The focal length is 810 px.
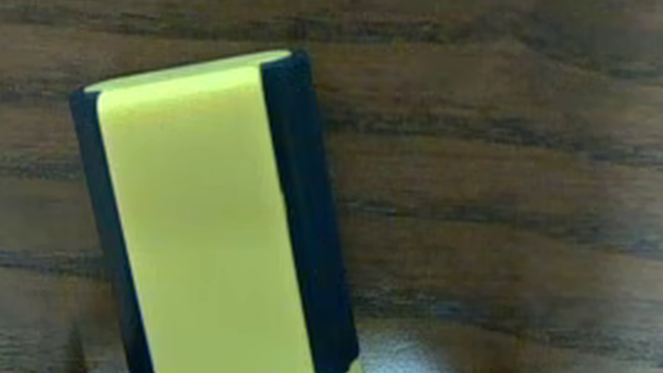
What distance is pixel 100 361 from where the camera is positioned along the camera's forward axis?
9.5cm

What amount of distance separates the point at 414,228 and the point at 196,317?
0.03 meters

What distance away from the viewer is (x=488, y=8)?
8.6 cm

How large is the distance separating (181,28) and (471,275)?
43mm

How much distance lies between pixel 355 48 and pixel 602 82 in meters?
0.03

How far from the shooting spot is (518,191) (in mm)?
92

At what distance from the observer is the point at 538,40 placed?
87 millimetres

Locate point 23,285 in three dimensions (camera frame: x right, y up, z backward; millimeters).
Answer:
(-36, -12, -93)

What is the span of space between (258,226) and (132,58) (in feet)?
0.08

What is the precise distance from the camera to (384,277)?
0.308 ft

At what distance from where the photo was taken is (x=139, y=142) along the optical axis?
0.07 metres

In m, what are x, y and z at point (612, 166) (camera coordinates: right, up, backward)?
(0.031, 0.002, -0.091)

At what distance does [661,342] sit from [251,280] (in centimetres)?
5.2

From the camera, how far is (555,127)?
0.295 ft

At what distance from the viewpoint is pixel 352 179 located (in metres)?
0.09

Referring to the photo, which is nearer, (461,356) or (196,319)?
(196,319)

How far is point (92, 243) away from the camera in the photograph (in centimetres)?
9.1

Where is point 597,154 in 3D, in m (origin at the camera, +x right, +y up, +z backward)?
(0.029, 0.004, -0.091)

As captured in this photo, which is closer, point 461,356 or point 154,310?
point 154,310
